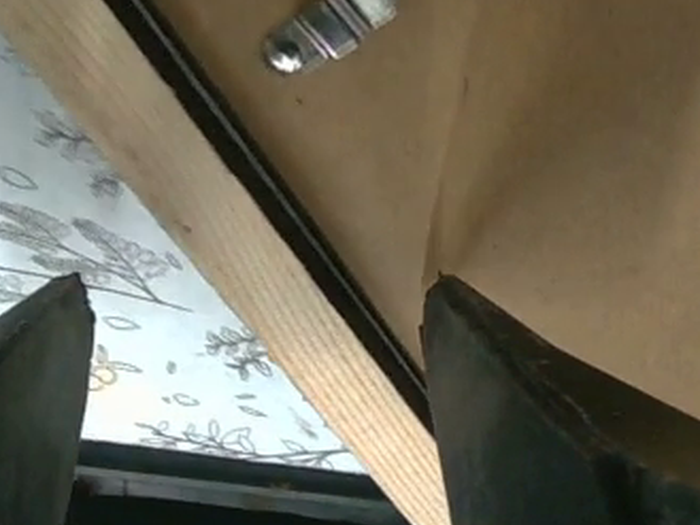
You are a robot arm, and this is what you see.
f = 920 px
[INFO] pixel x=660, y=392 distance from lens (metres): 0.17
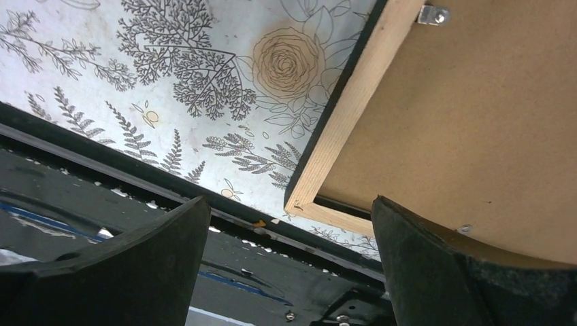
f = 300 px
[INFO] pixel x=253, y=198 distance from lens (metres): 0.22
